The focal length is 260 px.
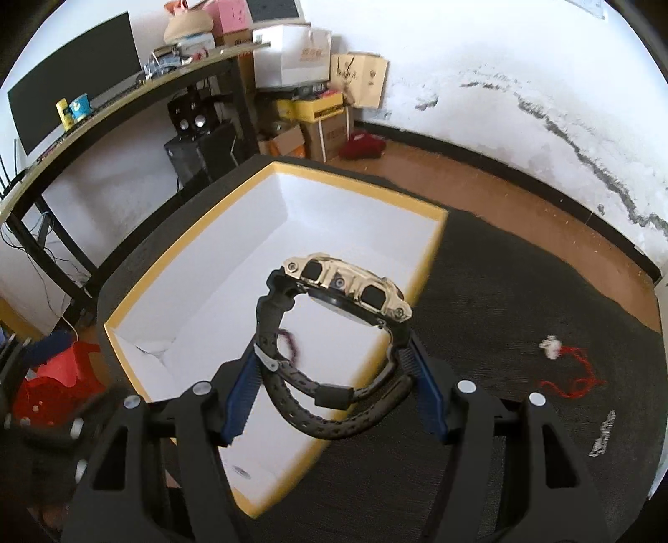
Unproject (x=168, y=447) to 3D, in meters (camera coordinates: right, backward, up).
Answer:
(-0.201, -0.205, -0.209)

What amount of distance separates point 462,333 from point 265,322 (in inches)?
10.05

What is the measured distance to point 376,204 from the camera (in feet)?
0.944

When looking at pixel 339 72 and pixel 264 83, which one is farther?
pixel 339 72

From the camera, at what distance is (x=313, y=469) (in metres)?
0.200

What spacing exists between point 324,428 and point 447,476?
5.1 cm

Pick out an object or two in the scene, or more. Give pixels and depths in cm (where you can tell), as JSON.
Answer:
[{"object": "gold-and-black wristwatch", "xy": [347, 284], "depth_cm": 9.5}, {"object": "white charm", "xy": [551, 347]}, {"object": "silver chain", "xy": [603, 435]}]

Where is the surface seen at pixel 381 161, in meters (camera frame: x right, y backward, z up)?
(0.262, -1.343, 0.637)

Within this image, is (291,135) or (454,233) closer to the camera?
(454,233)

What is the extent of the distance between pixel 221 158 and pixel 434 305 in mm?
1039

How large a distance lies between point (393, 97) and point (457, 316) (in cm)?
149.0

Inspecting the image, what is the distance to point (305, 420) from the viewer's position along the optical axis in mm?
84

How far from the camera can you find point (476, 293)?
11.97 inches

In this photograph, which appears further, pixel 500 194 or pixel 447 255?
pixel 500 194

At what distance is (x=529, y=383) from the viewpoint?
0.222 m

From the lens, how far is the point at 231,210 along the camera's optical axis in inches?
11.72

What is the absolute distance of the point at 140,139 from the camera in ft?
2.710

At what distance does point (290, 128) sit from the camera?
110.8 centimetres
